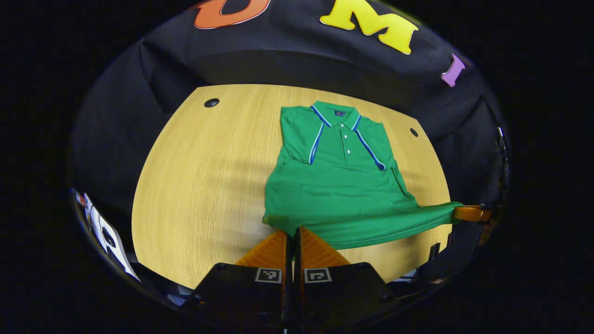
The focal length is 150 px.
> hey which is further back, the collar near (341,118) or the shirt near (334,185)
collar
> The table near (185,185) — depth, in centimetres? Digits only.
26.3
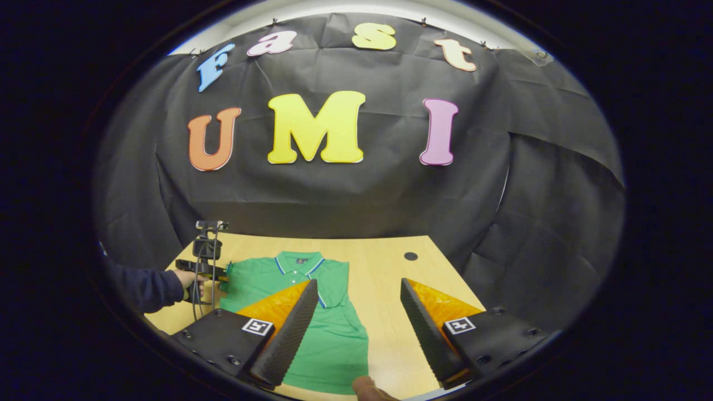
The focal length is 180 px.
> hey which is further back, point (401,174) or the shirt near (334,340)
point (401,174)
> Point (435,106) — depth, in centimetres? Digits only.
56.2
